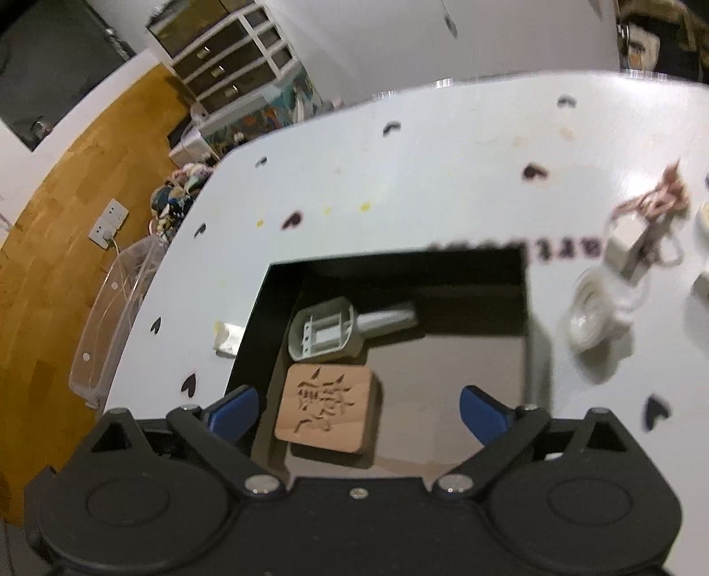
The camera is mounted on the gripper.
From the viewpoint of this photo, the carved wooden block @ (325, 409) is 0.236m away.
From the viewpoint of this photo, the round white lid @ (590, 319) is 0.188m away.
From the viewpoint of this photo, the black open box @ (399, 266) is 0.231m away.
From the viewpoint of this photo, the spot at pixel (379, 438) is 0.230m away.
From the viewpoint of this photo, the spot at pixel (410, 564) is 0.037m away.
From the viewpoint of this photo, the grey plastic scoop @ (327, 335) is 0.276m away.
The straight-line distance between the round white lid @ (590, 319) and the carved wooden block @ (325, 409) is 0.202m.
